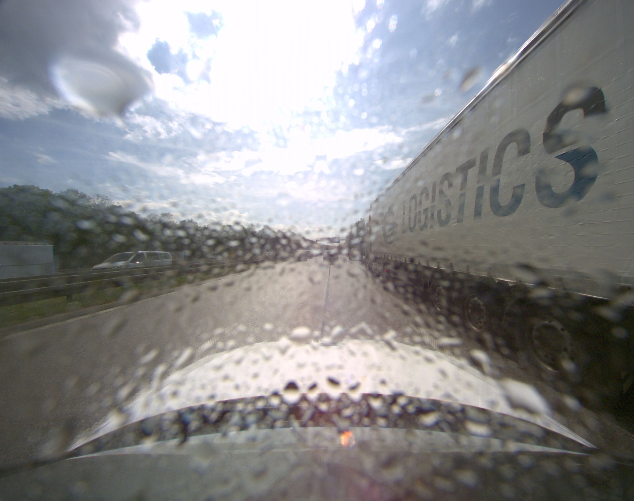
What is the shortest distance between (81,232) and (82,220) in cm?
170

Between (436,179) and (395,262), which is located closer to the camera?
(436,179)

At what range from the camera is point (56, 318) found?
585 centimetres

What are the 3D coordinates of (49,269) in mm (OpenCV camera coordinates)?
(-19328, 1434, 16853)

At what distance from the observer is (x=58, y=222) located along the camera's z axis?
37110 millimetres

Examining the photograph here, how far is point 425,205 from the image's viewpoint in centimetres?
561

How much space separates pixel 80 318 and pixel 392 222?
9252 millimetres

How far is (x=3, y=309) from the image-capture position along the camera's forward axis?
18.0ft

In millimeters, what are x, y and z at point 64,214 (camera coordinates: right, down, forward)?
(-39990, -5359, 36907)

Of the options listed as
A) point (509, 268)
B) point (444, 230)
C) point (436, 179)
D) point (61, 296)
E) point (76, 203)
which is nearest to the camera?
point (509, 268)

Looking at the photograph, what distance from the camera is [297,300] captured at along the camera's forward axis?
24.2 feet

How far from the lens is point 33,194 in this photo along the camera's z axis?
107 feet

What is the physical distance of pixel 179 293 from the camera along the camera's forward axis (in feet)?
29.4

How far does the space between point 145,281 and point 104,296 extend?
1.89m

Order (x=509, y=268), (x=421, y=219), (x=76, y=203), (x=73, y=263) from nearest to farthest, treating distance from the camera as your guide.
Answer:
(x=509, y=268) < (x=421, y=219) < (x=73, y=263) < (x=76, y=203)

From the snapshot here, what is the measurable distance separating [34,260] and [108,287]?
15038mm

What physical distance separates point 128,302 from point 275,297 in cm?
516

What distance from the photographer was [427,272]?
593cm

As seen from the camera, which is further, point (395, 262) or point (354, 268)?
point (354, 268)

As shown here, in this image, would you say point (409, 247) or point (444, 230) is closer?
point (444, 230)

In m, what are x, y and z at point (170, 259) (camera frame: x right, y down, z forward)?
(-11.61, 0.81, 18.20)

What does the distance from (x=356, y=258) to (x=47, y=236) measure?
45733 millimetres

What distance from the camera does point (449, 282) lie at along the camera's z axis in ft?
15.7
